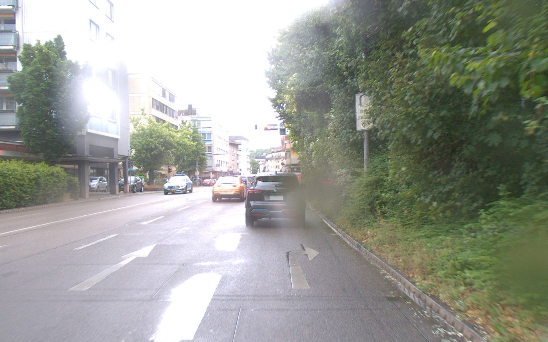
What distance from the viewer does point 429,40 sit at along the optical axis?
6.60m

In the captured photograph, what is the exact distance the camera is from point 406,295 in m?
8.07

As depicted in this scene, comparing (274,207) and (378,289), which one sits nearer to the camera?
(378,289)

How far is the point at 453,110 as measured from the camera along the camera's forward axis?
7.23 m

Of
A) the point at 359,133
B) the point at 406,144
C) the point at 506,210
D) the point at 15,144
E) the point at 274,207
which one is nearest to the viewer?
the point at 506,210

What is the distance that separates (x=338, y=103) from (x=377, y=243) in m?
4.73

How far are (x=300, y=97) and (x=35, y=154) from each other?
81.5ft

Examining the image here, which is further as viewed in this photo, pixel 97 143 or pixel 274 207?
pixel 97 143

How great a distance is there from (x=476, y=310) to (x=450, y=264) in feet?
4.07

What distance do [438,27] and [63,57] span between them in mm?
34161

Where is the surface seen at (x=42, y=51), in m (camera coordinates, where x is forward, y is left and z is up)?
(33.98, 14.44, 7.10)

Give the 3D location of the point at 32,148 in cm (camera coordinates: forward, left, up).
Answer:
(3549, 1578, 142)

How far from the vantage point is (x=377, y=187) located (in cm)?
1228

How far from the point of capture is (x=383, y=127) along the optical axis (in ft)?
28.9

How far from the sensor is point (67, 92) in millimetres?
34049

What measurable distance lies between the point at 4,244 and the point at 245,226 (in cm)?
627

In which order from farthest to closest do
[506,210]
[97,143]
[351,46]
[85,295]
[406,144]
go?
[97,143] → [351,46] → [406,144] → [85,295] → [506,210]

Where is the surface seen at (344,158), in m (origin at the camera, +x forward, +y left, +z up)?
(15.20, -2.02, 0.33)

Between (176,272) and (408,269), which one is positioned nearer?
(408,269)

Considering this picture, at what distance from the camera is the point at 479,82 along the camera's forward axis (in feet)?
16.3

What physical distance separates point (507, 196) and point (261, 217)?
8.91 m

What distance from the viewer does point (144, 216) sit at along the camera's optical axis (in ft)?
65.1

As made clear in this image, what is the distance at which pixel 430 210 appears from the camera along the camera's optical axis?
7571 mm
